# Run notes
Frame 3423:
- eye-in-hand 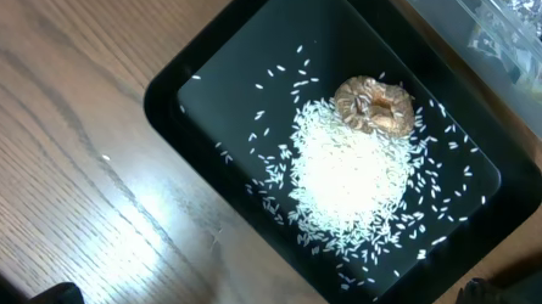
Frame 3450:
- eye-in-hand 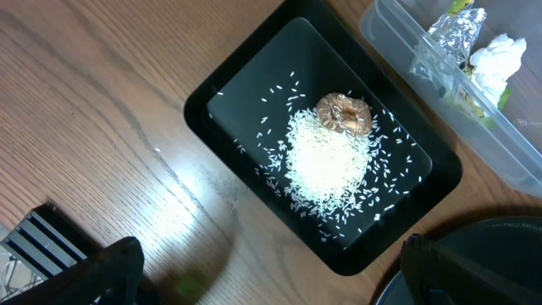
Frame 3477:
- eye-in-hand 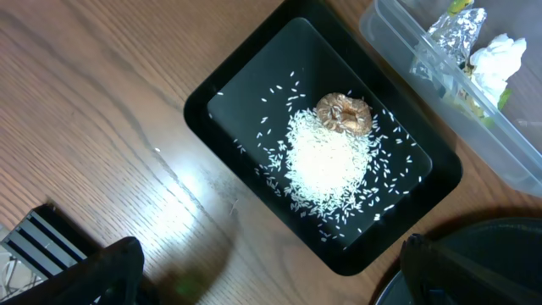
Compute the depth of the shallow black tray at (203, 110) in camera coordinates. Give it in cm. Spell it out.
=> thirty-two centimetres
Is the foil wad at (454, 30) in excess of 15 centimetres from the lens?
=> yes
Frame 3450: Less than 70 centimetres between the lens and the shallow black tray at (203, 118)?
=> yes
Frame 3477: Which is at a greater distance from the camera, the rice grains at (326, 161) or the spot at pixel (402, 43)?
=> the rice grains at (326, 161)
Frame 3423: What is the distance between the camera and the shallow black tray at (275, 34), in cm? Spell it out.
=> thirty-two centimetres
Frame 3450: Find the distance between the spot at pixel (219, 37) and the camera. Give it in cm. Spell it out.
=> thirty-two centimetres
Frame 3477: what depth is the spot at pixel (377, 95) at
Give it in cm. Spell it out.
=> thirty-two centimetres
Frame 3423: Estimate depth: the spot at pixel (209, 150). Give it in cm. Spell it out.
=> thirty-three centimetres
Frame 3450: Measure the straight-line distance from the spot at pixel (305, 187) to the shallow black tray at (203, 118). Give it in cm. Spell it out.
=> fifteen centimetres
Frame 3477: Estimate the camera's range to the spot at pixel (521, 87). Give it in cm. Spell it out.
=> thirty-three centimetres
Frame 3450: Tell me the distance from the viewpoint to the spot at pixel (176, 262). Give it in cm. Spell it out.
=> thirty-five centimetres
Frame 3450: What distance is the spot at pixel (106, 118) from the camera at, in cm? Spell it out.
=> thirty-two centimetres
